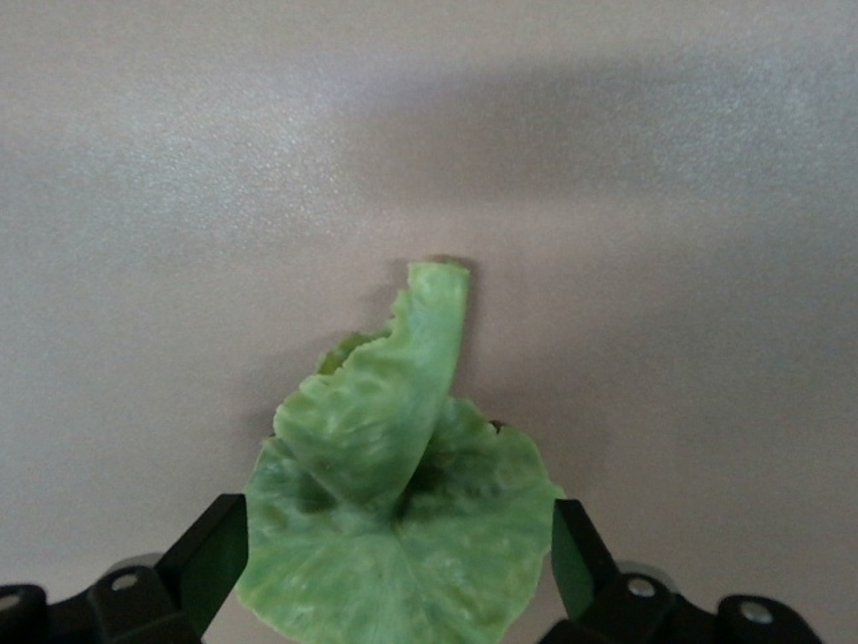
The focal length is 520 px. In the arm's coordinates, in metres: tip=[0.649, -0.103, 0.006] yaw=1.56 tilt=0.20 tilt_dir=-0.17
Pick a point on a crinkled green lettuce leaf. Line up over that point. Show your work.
Crinkled green lettuce leaf: at (400, 513)
Where the gripper would land: (400, 524)
Error right in the image ≈ 0.001 m
Error up in the image ≈ 0.008 m
Image right, in the arm's axes = (cos(yaw), sin(yaw)) = (cos(1.56), sin(1.56)) = (0.011, 1.000)
Image up, in the arm's axes = (-sin(yaw), cos(yaw)) = (-1.000, 0.011)
Move = error right · image right + error up · image up = 0.001 · (0.011, 1.000) + 0.008 · (-1.000, 0.011) = (-0.008, 0.001) m
Target = tip + move = (0.649, -0.103) + (-0.008, 0.001) = (0.641, -0.102) m
Length of the move = √((-0.008)² + 0.001²) = 0.008 m
Lined up already (within 0.02 m)? 0.008 < 0.02, so yes
